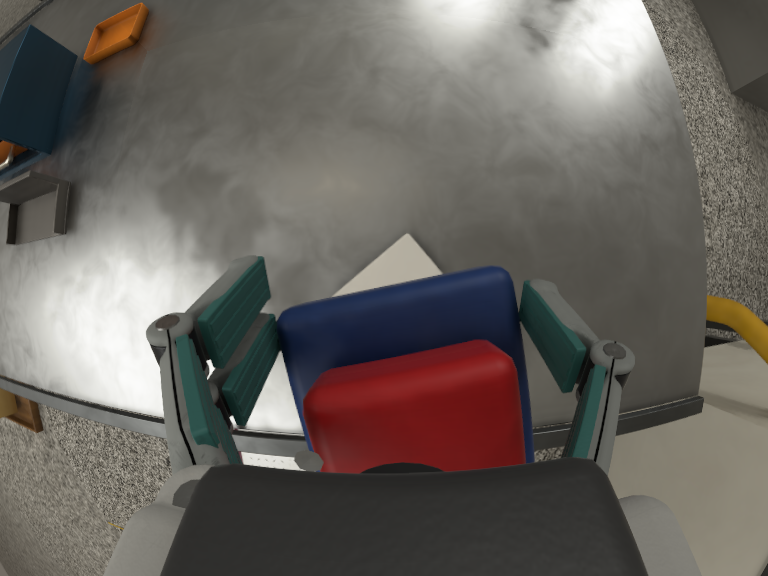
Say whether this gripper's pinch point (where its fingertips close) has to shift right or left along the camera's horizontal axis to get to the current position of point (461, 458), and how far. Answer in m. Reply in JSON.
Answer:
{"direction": "right", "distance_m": 0.019}

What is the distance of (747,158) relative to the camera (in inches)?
44.68

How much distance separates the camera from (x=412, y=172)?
14.96 inches

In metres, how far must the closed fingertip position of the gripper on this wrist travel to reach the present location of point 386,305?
0.005

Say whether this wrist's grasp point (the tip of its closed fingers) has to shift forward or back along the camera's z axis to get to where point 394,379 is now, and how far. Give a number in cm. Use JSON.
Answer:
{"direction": "back", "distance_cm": 3.1}

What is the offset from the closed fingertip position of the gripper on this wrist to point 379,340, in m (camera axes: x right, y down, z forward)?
(-0.007, 0.011, 0.000)

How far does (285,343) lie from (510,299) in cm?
9.1

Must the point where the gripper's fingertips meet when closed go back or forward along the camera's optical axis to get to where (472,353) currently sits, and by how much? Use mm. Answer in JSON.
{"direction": "back", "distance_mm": 26}

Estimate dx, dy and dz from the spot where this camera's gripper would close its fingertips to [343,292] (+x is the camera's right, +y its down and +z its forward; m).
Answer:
(-0.049, -0.004, 0.245)

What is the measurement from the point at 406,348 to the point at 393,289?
2.3cm

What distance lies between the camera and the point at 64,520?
1.360 metres

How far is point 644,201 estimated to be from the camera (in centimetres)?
36.8

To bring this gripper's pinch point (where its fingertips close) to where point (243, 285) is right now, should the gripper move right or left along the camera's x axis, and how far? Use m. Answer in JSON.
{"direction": "left", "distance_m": 0.052}

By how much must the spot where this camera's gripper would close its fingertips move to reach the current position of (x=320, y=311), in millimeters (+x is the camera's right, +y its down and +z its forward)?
(-30, 0, 2)

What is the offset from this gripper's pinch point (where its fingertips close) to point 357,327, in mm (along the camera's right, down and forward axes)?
(-15, 6, 0)

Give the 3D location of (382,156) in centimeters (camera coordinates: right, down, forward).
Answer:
(-0.2, -15.0, 38.1)

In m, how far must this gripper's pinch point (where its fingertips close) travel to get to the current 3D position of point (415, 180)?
0.281

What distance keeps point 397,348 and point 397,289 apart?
2.3 centimetres

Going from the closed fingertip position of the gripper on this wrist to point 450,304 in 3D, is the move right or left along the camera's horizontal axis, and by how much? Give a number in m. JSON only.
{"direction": "right", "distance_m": 0.020}

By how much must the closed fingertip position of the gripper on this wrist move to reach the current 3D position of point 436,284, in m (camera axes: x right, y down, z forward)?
(0.015, -0.011, 0.001)
